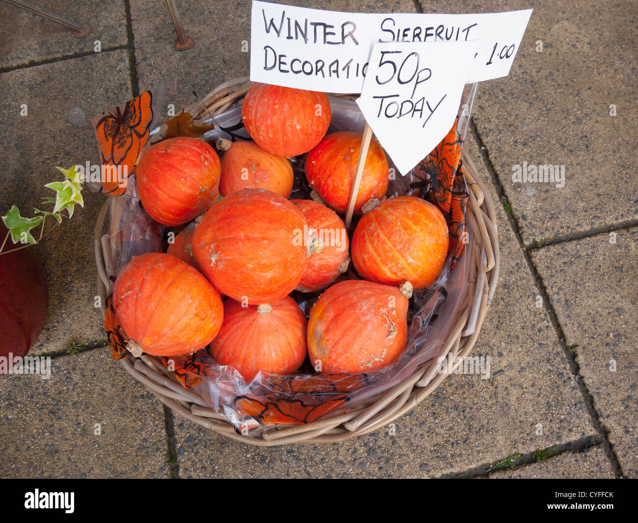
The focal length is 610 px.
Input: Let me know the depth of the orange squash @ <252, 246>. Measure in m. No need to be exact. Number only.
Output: 0.61
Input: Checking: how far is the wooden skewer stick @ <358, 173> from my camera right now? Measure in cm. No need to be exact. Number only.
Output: 69
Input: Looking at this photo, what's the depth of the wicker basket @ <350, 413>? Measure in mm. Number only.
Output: 639
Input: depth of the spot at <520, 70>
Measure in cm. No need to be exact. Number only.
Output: 102
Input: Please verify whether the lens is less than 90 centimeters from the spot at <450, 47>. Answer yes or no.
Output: Yes.
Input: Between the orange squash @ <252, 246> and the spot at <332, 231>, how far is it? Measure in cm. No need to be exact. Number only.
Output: 12
